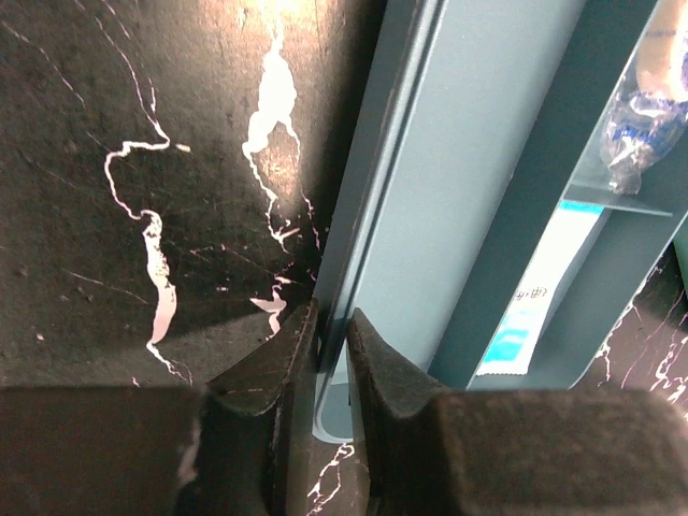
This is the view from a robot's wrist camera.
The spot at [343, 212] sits 13.0 centimeters from the camera.
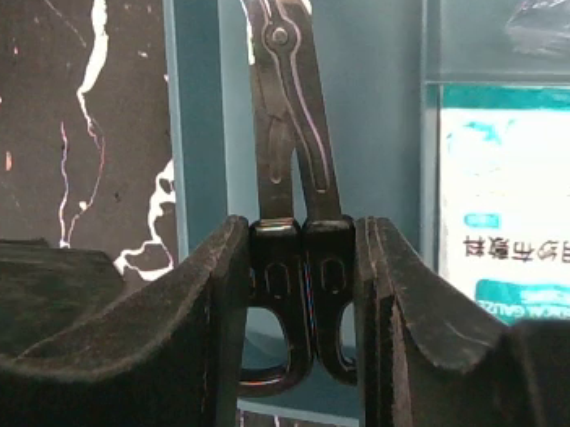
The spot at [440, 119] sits 19.4 centimeters from the camera.
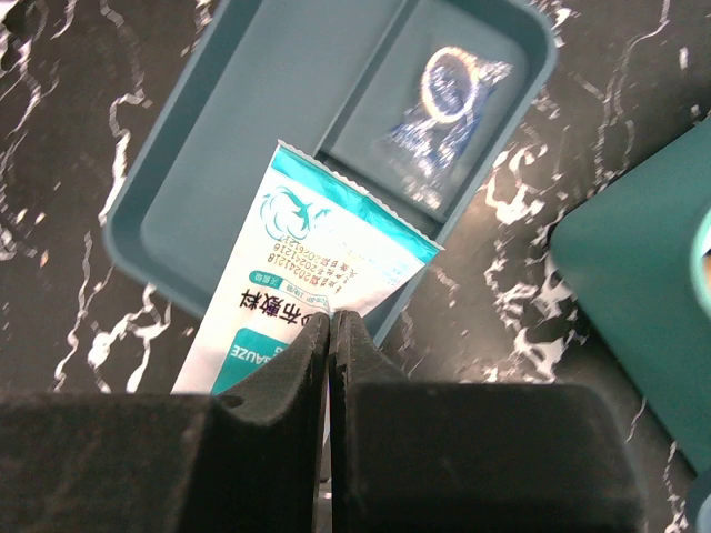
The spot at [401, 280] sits 14.1 centimeters from the camera.
